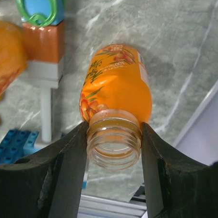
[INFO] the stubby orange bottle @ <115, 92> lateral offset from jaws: Right 0.1 cm
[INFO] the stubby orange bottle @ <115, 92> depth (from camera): 14.3 cm
